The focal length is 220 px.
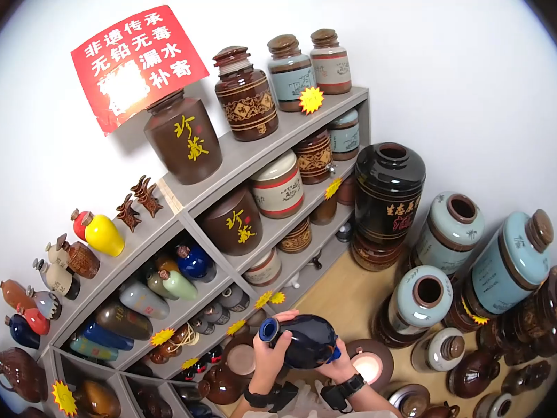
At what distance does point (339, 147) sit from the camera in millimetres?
1117

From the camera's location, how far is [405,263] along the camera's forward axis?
130.9 cm

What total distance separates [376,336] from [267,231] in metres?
0.940

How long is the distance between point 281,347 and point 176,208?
0.494 m

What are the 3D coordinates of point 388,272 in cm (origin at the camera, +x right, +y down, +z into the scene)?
(88.9, 50.9, 150.8)

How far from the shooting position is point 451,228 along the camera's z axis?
753 mm

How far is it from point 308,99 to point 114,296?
1070 millimetres

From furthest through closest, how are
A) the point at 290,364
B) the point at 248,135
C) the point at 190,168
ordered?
1. the point at 248,135
2. the point at 190,168
3. the point at 290,364

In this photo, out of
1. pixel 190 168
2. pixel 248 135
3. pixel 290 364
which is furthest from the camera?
pixel 248 135

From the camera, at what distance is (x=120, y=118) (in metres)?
0.481

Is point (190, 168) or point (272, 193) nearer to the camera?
point (190, 168)

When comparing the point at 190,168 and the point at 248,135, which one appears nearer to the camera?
the point at 190,168

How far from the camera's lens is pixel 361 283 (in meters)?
1.512

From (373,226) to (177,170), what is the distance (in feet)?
3.554

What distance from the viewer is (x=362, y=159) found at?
3.446 ft

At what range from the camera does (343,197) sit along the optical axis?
54.97 inches

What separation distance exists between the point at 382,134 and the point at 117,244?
1.413 m

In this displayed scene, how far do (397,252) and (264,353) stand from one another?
4.262 ft

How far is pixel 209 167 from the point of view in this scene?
0.681 meters

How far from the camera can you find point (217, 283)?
85.1cm

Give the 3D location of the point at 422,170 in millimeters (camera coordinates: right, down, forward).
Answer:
(721, -194, 888)

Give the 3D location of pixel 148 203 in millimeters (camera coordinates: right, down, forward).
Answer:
(-394, -18, 566)
